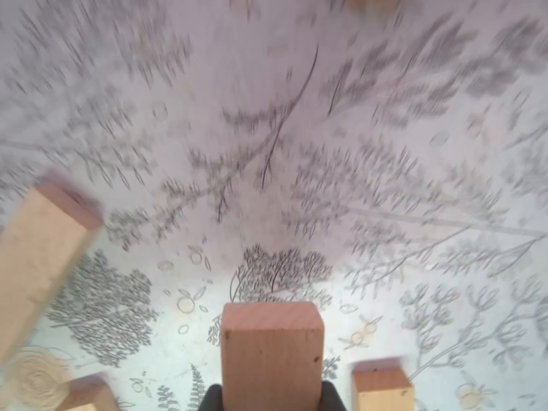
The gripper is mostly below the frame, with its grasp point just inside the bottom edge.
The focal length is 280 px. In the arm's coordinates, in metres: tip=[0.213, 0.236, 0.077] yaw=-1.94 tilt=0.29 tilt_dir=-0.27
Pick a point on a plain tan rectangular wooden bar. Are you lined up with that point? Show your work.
Plain tan rectangular wooden bar: pixel (272, 344)
Spot straight below the gripper: (271, 402)
Error right in the image: about 0.001 m
Error up in the image: about 0.029 m
Image right, in the arm's axes = (cos(yaw), sin(yaw)) = (cos(-1.94), sin(-1.94)) = (-0.361, -0.933)
Image up, in the arm's axes = (-sin(yaw), cos(yaw)) = (0.933, -0.361)
Move = error right * image right + error up * image up = 0.001 * (-0.361, -0.933) + 0.029 * (0.933, -0.361) = (0.027, -0.011) m
New position = tip + move = (0.213, 0.236) + (0.027, -0.011) = (0.240, 0.225) m
Distance to move = sqrt(0.027^2 + (-0.011)^2) = 0.029 m
Lined up (within 0.02 m)? 0.029 >= 0.02, so no
